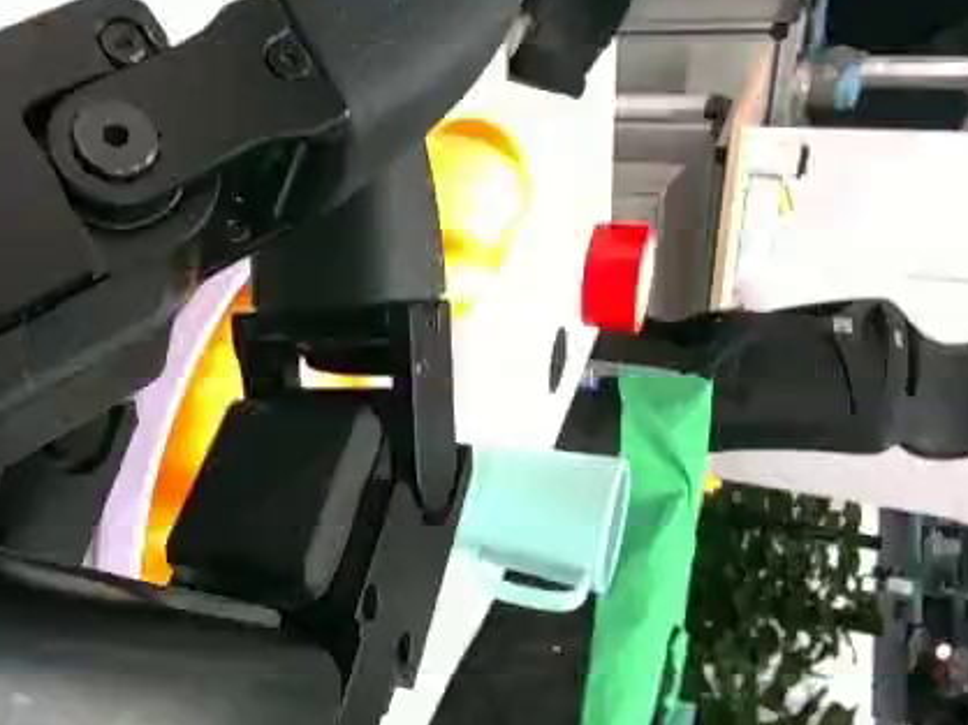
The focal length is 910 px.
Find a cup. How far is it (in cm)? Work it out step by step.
Pixel: (550, 517)
Opposite edges: (531, 607), (550, 450)
Size in pixels = √((550 - 531)² + (607 - 450)²) = 158 px
Real size ≈ 9.0 cm
Depth = focal length · real size / size in pixels = 910 · 9.0 / 158 = 51.8 cm
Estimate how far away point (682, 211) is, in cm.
196.5
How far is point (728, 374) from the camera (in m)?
1.452
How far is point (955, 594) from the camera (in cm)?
448.0
